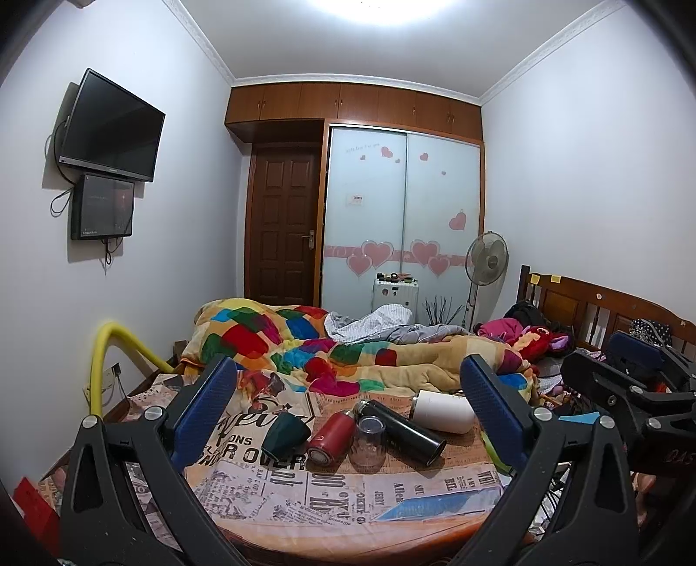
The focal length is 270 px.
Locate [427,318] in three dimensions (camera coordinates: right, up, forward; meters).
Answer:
(0.736, -0.357, 2.420)

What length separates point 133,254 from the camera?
116.6 centimetres

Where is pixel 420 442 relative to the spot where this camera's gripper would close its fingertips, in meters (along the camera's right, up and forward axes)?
(0.131, -0.258, 0.278)

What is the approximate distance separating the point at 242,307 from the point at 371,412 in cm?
82.6

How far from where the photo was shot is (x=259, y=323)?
1041mm

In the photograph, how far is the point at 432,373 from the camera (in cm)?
84.8

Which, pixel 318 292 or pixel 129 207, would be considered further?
pixel 318 292

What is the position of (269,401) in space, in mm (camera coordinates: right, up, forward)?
(-216, -328, 656)

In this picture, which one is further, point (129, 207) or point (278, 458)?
point (129, 207)

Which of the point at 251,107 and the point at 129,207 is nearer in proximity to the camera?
the point at 129,207

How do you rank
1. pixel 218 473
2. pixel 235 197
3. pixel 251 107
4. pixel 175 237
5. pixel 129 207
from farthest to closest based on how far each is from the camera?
pixel 235 197 > pixel 251 107 > pixel 175 237 > pixel 129 207 > pixel 218 473

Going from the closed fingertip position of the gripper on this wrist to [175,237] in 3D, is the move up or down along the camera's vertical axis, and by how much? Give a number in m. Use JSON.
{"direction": "up", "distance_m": 0.352}

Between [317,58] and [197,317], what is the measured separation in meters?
2.24

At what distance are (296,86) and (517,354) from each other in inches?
107.47

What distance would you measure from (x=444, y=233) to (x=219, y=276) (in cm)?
225.0

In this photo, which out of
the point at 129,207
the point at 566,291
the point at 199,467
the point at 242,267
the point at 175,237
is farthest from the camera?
the point at 242,267

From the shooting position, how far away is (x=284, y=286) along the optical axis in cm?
301.4

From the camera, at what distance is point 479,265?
6.126 ft

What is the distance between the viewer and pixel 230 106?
81.33 inches

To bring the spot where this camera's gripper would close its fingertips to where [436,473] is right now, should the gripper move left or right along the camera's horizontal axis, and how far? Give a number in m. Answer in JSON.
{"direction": "right", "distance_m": 0.162}

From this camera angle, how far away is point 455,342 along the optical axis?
90.4 centimetres

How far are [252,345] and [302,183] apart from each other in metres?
2.35

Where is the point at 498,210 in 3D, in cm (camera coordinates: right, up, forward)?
(132.6, 61.7, 204.7)

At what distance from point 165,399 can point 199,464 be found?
0.979 ft

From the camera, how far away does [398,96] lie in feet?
6.89

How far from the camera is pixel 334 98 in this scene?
209.5cm

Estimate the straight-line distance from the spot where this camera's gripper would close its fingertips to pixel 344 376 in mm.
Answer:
820
